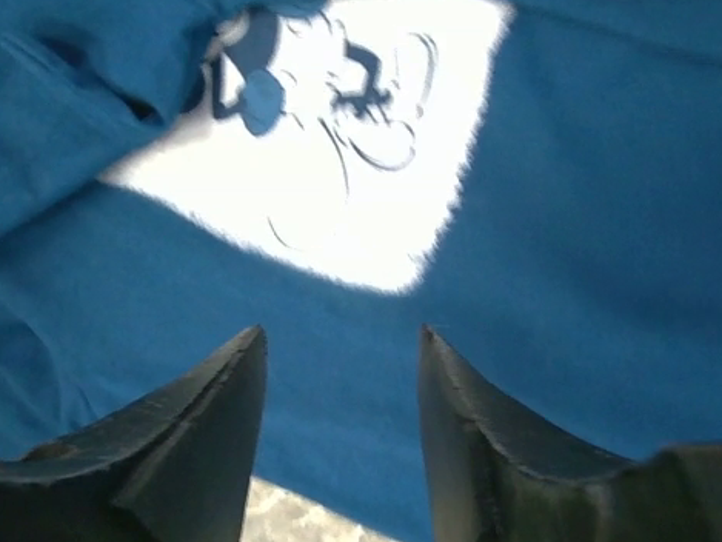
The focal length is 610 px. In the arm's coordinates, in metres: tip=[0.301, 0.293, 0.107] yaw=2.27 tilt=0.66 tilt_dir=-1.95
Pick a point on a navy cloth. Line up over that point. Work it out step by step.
Navy cloth: pixel (633, 268)
Where the gripper would land: (430, 250)
Error right in the picture ≈ 0.072 m
Error up in the picture ≈ 0.000 m
Picture right, in the arm's axes = (cos(yaw), sin(yaw)) = (cos(2.27), sin(2.27)) = (-0.644, 0.765)
Picture up, in the arm's axes = (-sin(yaw), cos(yaw)) = (-0.765, -0.644)
Move = error right × picture right + error up × picture up = 0.072 × (-0.644, 0.765) + 0.000 × (-0.765, -0.644) = (-0.046, 0.055) m
Target = tip + move = (0.301, 0.293) + (-0.046, 0.055) = (0.255, 0.348) m
Distance to move = √((-0.046)² + 0.055²) = 0.072 m
Lined up already (within 0.02 m)? 0.072 ≥ 0.02, so no
